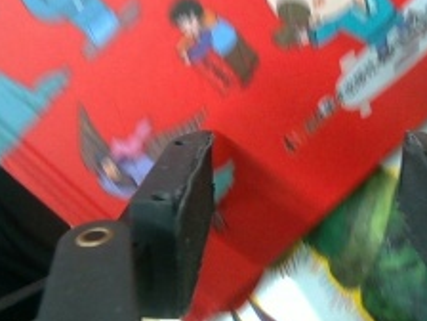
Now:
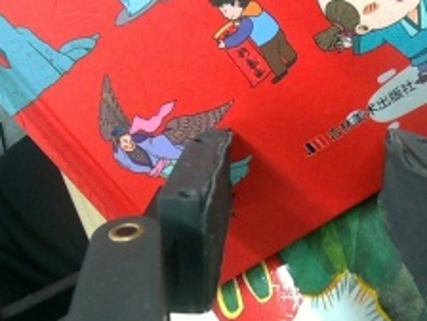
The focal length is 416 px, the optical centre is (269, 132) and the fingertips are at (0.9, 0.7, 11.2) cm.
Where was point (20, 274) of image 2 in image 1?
[21, 275]
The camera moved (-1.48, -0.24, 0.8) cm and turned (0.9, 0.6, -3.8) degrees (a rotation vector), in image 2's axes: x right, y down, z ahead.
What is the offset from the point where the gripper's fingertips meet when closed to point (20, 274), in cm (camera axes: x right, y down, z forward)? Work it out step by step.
In image 1: (21, 275)
Lens distortion: small
With the camera's turn undone = (21, 275) rotated by (-0.9, -0.6, 3.8) degrees = (4, 266)
Disparity in x = 4 - 20 = -16 px
Pixels from centre = 4 - 269 = -265 px
Depth = (focal length * move right - pixels from centre * move ahead) / disparity = (416 * (-1.48) - (-265) * 0.8) / (-16) = (-615.68 - (-212)) / (-16) = -403.68 / (-16) = 25.2 cm
Right of the camera ~ -15.3 cm
Down from the camera ~ 8.6 cm
Offset = (right, down, depth) - fingertips = (-15.3, 8.6, 25.2) - (0.9, 0.7, 11.2) = (-16.2, 7.9, 14.0) cm
Would the fingertips close on that exact spot? no
